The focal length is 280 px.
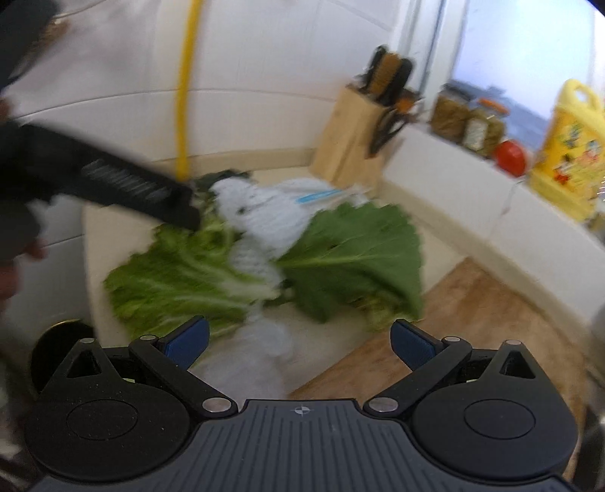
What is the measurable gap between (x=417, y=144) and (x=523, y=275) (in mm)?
332

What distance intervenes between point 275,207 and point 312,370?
142 mm

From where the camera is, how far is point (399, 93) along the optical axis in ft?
1.40

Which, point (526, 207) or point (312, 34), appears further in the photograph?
point (312, 34)

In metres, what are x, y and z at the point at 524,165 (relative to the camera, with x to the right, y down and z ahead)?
(0.407, -0.166, 0.376)

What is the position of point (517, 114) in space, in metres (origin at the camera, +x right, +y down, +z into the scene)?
(0.473, -0.314, 0.422)

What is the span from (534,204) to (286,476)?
53.2 centimetres

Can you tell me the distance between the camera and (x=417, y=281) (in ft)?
0.81

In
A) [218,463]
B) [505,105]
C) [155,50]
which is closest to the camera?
[218,463]

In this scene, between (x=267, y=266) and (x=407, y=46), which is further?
(x=407, y=46)

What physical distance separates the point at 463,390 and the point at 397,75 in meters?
0.50

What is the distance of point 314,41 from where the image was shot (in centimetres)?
47.2

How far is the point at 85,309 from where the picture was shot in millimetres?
454

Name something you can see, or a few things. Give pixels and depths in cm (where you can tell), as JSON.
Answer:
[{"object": "dark leaf", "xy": [359, 257], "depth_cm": 25.3}, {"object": "crumpled clear plastic bag", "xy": [253, 360]}, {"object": "foam net", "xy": [265, 216]}]

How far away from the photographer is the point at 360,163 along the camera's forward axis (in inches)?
20.05

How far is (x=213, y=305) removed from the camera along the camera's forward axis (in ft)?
0.78

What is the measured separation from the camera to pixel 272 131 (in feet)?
1.81

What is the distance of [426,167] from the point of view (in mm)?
508
